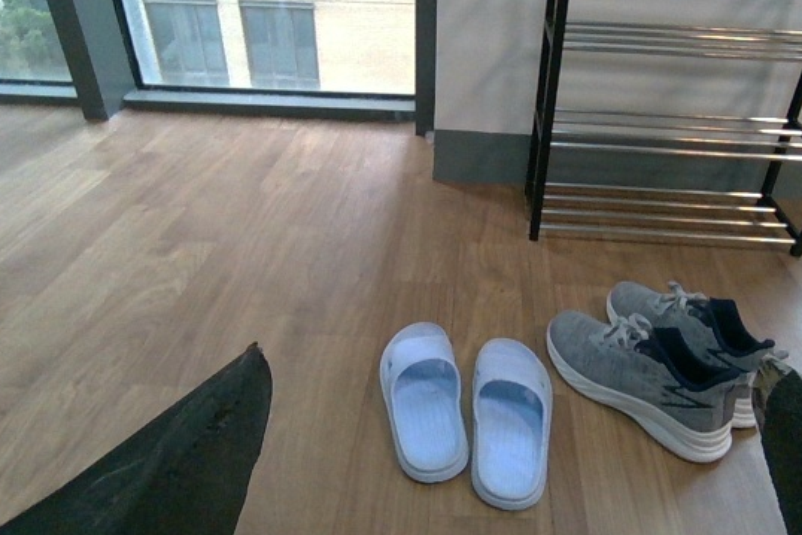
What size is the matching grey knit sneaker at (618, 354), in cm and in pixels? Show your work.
Physical size ≈ 25.3 cm
Opposite edges: (558, 315), (730, 426)
Size in the image = √((730 − 558)² + (426 − 315)²) = 205 px
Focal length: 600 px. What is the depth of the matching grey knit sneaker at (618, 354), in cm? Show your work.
Distance = focal length × physical size / size in the image = 600 × 25.3 / 205 = 74.0 cm
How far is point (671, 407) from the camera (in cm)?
69.9
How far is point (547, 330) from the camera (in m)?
0.853
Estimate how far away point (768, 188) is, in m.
1.245
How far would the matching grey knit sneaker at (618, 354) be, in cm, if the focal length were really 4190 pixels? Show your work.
Distance = focal length × physical size / size in the image = 4190 × 25.3 / 205 = 517.1 cm
